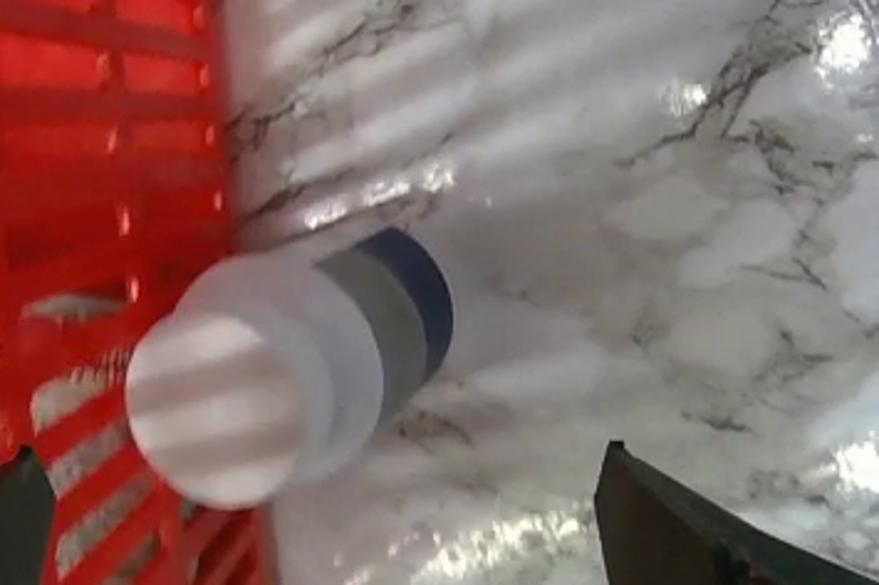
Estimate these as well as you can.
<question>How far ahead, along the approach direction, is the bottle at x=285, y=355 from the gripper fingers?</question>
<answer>33 millimeters</answer>
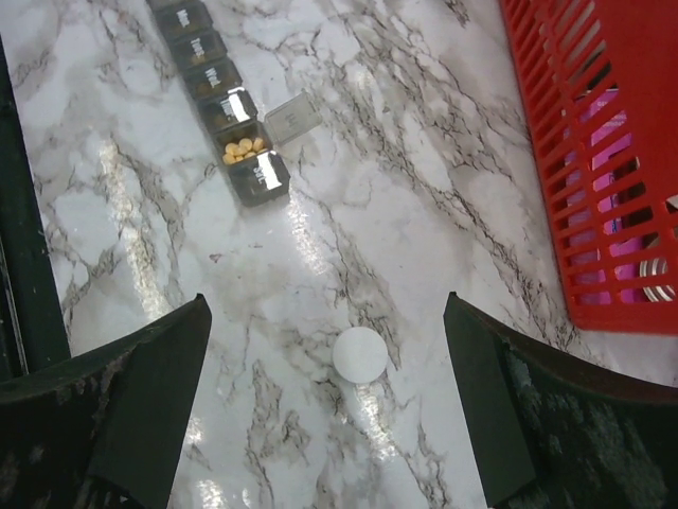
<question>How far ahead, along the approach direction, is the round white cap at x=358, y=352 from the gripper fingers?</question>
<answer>53 millimeters</answer>
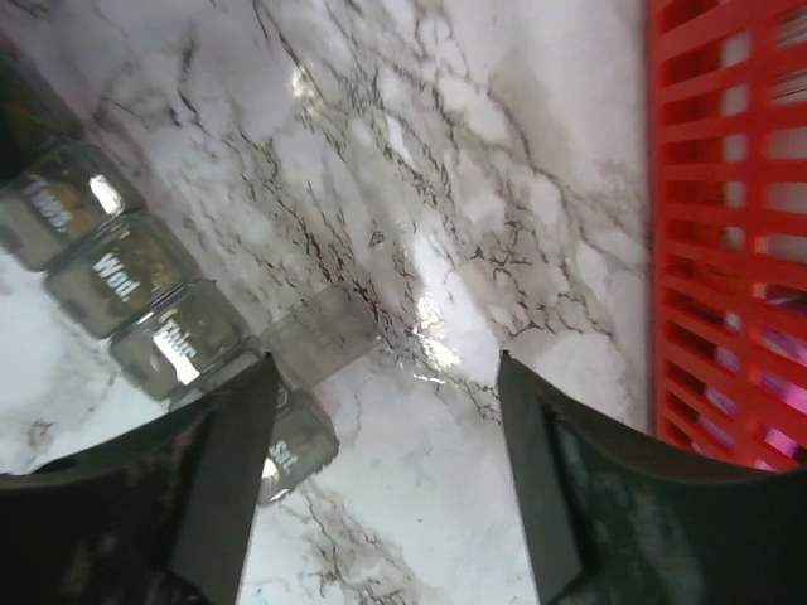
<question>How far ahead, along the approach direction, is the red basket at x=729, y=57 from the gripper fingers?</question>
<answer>74 millimeters</answer>
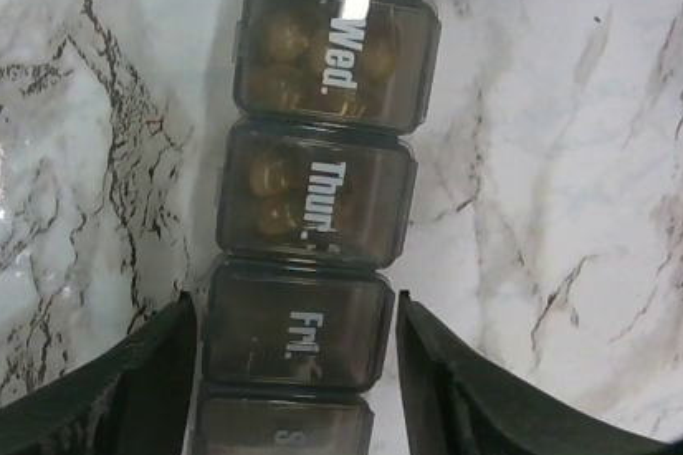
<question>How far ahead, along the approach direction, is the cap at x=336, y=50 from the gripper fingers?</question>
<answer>27 millimeters</answer>
